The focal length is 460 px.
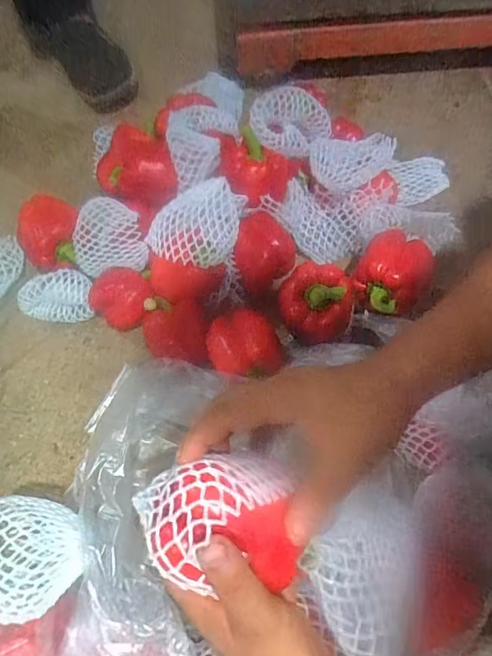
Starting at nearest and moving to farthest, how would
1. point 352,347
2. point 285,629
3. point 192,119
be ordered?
point 285,629
point 352,347
point 192,119

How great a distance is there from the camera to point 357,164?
560 mm

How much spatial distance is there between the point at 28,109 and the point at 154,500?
0.733 meters

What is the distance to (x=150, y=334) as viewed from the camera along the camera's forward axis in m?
0.564

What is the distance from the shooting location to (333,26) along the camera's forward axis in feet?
2.212

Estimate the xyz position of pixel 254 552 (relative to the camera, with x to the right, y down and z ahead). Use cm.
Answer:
(0.5, 13.7, 27.9)

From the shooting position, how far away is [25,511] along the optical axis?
41.7 centimetres

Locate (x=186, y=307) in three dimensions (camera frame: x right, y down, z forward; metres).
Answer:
(-0.072, -0.025, 0.554)

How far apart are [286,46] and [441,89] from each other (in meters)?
0.303

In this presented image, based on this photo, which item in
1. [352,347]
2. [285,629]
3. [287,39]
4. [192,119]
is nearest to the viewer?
[285,629]

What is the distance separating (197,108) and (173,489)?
512 millimetres

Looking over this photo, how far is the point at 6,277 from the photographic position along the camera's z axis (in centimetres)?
62.4

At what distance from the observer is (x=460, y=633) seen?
449 mm

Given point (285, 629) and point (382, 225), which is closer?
point (285, 629)

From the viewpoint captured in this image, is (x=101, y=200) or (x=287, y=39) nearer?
(x=101, y=200)

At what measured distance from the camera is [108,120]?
29.17 inches

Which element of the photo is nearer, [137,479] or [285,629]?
[285,629]

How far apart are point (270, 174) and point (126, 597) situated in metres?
0.474

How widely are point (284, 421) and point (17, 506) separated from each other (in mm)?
290

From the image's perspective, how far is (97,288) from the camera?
576mm

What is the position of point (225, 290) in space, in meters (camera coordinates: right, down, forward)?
(-0.027, -0.051, 0.610)

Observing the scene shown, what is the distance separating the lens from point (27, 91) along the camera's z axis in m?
0.758

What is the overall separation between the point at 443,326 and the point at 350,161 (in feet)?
1.047
